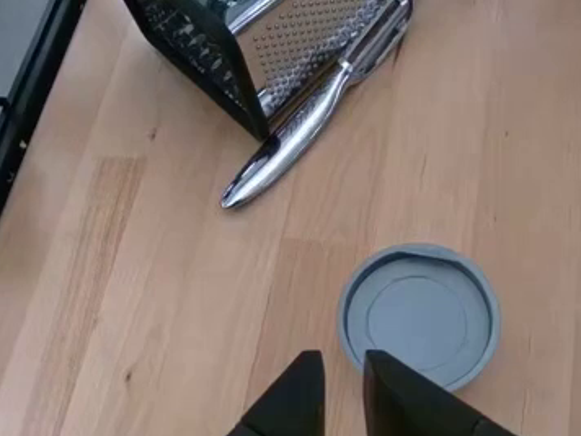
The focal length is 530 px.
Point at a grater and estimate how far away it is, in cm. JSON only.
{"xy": [252, 44], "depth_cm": 24.8}
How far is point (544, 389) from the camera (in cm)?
22.4
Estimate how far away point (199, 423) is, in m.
0.255
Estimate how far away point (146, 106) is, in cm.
33.1
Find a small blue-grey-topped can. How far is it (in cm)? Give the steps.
Position in the image: (418, 312)
Opposite edges: (343, 293), (499, 332)
Size in the image = sqrt((499 - 343)^2 + (332 - 293)^2) = 161 px
Real size: about 6.3 cm
Depth = focal length * real size / size in the image = 530 * 6.3 / 161 = 20.7 cm
